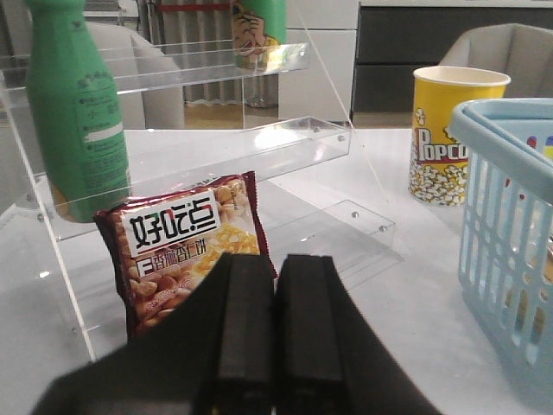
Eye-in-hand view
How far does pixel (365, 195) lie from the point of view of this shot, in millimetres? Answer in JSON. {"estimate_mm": 648}
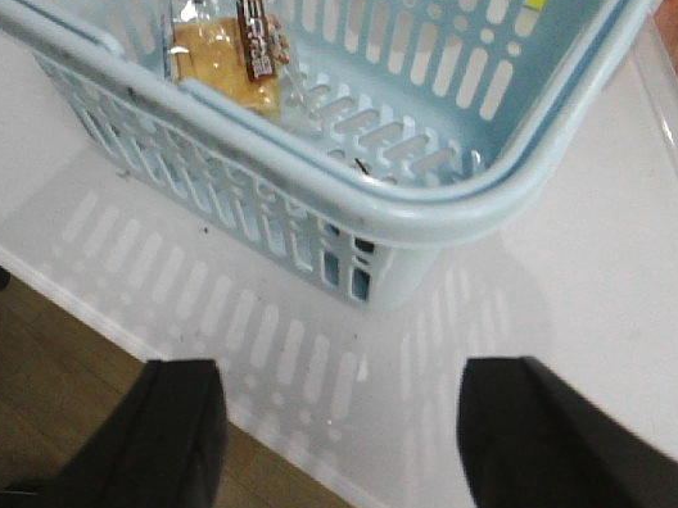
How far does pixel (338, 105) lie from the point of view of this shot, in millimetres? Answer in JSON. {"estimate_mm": 477}
